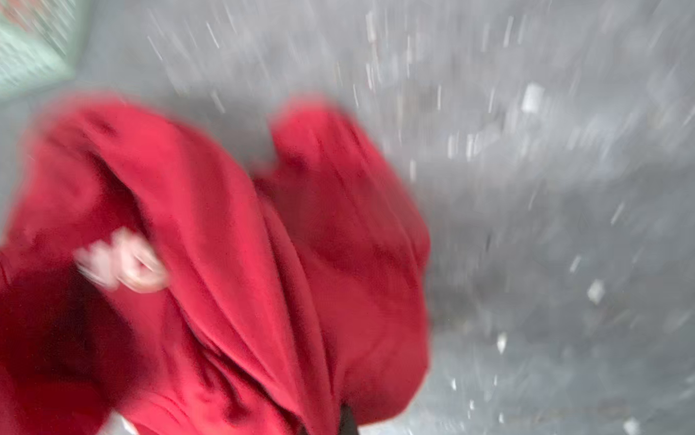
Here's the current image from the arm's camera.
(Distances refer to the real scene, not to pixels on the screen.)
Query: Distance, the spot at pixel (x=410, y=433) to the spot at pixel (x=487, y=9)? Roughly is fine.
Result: 25 centimetres
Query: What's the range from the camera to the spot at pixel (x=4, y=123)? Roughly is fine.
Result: 41 centimetres
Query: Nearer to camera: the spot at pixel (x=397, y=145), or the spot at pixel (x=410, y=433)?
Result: the spot at pixel (x=410, y=433)
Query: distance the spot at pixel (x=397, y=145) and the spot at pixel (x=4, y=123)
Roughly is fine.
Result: 49 centimetres
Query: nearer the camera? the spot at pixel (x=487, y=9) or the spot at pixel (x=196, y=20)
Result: the spot at pixel (x=487, y=9)
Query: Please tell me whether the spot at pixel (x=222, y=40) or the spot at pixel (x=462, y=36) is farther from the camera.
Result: the spot at pixel (x=222, y=40)
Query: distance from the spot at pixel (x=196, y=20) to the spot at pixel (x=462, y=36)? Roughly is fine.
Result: 25 centimetres
